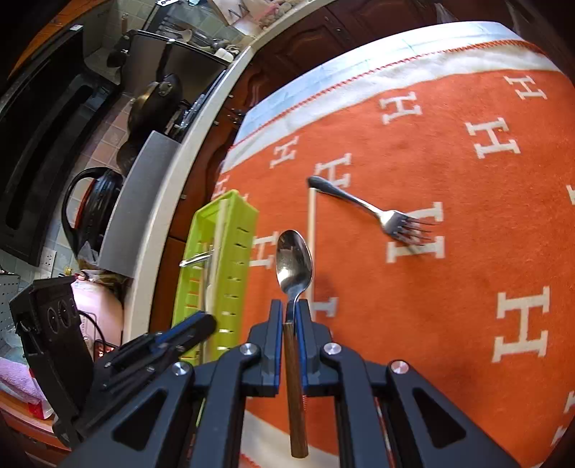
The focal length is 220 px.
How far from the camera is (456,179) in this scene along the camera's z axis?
130 mm

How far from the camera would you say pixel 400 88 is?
0.186 meters

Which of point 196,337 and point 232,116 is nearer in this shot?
point 196,337

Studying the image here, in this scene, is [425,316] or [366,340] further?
[366,340]

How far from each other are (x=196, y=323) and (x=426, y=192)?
8.31 inches

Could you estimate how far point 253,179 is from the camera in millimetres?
333

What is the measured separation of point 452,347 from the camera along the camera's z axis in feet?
0.337

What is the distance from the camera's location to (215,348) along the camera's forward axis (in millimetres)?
212

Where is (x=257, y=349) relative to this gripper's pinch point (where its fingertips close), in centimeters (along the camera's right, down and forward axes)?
(-1.3, 0.3, -4.9)

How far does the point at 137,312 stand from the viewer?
1.091 ft

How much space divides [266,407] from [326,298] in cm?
13.3

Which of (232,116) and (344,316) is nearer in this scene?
(344,316)

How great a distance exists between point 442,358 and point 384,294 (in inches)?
2.61

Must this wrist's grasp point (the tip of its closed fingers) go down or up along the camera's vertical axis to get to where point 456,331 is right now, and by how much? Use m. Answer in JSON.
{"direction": "down", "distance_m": 0.018}

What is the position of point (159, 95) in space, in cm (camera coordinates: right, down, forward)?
(-41.1, -48.8, 48.5)

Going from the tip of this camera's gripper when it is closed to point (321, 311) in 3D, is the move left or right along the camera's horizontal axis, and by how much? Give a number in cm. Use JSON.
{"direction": "right", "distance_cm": 2.8}

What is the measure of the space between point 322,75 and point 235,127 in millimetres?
329

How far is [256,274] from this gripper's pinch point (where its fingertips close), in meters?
0.134

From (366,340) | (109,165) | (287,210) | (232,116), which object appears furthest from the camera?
(109,165)

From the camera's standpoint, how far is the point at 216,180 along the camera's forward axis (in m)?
0.518

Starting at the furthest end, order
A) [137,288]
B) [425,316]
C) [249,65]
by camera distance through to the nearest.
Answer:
[249,65]
[137,288]
[425,316]

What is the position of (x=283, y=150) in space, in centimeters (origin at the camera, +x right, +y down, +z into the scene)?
(-0.7, -14.5, 30.3)

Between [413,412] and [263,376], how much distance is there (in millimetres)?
53

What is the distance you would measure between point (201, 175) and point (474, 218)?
20.65 inches

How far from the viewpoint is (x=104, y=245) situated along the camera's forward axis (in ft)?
1.094

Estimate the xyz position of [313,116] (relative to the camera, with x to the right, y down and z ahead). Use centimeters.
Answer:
(3.8, -19.4, 28.1)

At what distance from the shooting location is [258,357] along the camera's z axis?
78mm
